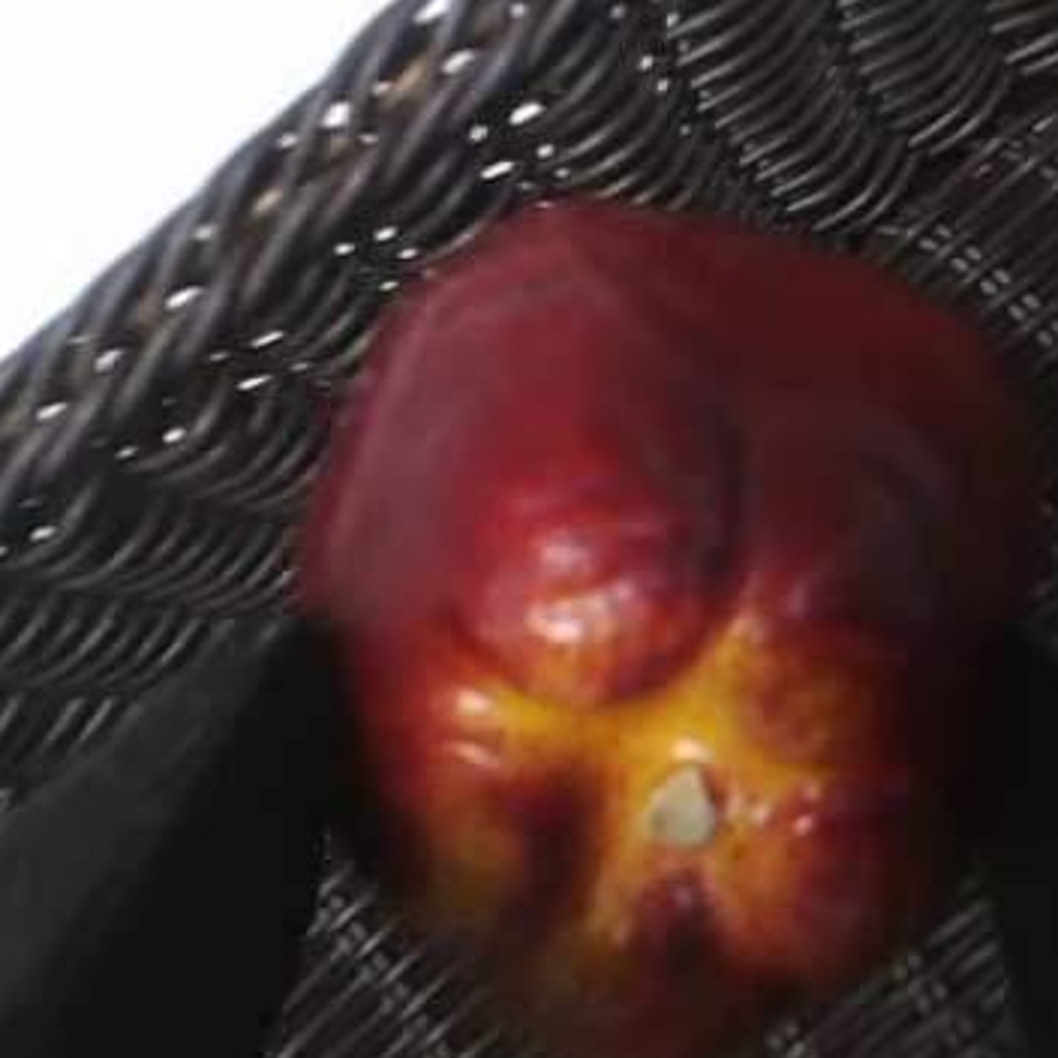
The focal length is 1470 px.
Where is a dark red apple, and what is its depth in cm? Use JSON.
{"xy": [665, 620], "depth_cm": 10.7}
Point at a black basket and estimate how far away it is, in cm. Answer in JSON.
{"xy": [262, 232], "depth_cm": 15.6}
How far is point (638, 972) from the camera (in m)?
0.11
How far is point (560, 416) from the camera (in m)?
0.11
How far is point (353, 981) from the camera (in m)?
0.23
